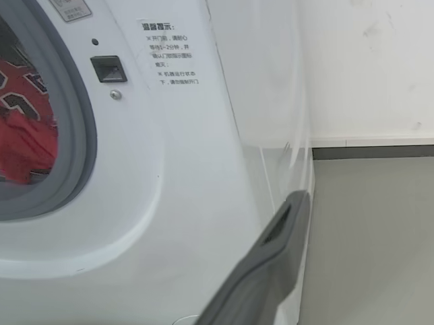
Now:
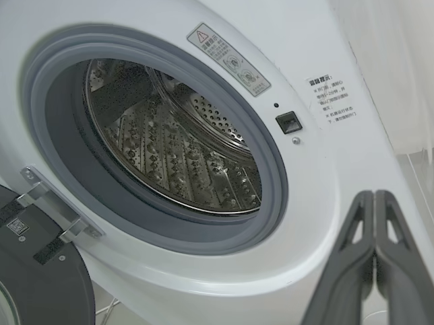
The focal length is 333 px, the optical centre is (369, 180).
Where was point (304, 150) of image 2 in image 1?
[125, 109]
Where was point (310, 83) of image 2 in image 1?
[143, 26]
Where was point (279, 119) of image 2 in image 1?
[96, 61]
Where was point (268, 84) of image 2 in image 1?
[88, 11]
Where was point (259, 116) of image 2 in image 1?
[68, 50]
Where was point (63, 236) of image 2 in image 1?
out of view
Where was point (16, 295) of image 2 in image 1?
out of view
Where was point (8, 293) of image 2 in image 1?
out of view
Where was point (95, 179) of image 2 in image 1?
out of view
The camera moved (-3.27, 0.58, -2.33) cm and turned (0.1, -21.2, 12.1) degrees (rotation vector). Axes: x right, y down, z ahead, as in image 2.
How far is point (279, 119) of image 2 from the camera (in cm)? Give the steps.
Match in image 1: (96, 61)
Lens distortion: too large to triangulate
Estimated depth ≈ 35.9 cm
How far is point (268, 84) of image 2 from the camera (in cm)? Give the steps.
Match in image 1: (88, 11)
Lens distortion: too large to triangulate
Estimated depth ≈ 33.7 cm
